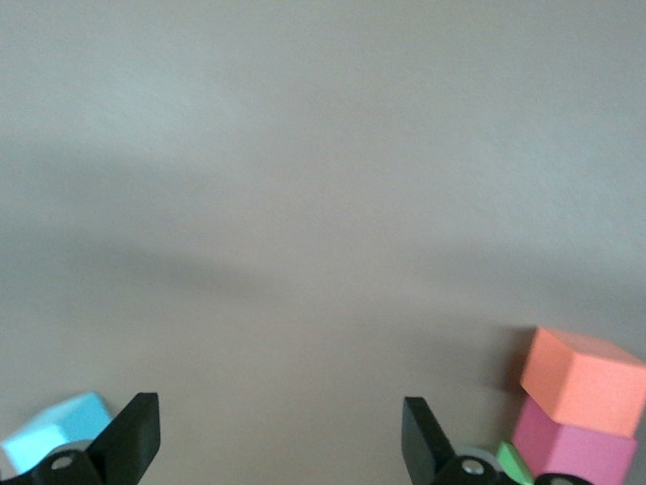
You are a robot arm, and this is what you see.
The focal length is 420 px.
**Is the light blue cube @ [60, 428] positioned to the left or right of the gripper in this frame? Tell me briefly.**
To bring the tool in line with the light blue cube @ [60, 428], nudge it left.

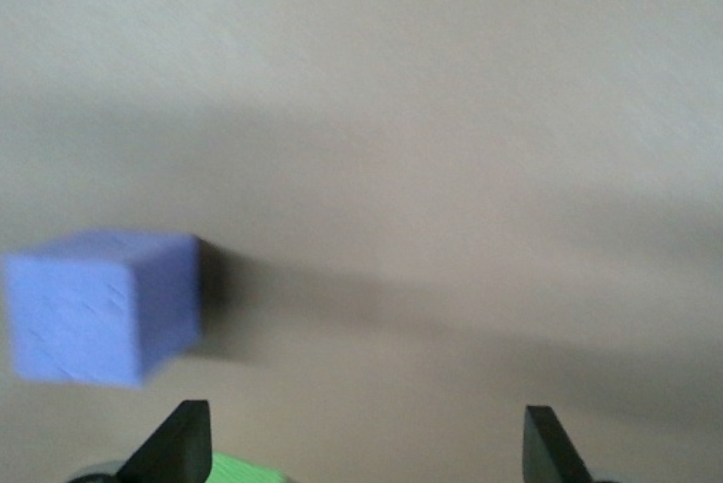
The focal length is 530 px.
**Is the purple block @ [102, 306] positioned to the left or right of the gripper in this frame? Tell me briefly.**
To bring the tool in line with the purple block @ [102, 306], nudge it left.

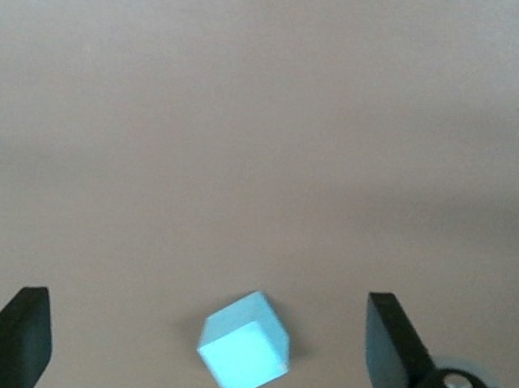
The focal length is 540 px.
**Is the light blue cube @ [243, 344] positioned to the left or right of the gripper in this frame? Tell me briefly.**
To bring the tool in line with the light blue cube @ [243, 344], nudge it right.

